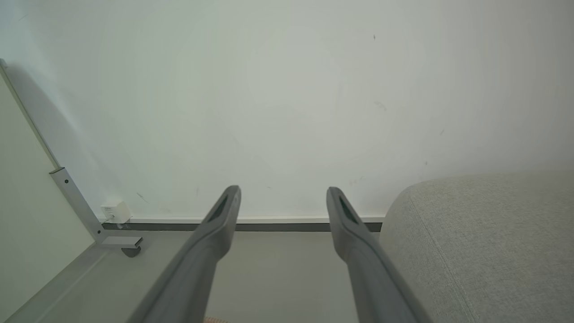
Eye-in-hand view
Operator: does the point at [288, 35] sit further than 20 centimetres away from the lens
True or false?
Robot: true
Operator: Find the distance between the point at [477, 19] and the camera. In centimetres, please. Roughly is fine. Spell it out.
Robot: forty-four centimetres
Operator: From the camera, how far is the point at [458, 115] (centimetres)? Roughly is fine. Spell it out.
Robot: fifty-three centimetres
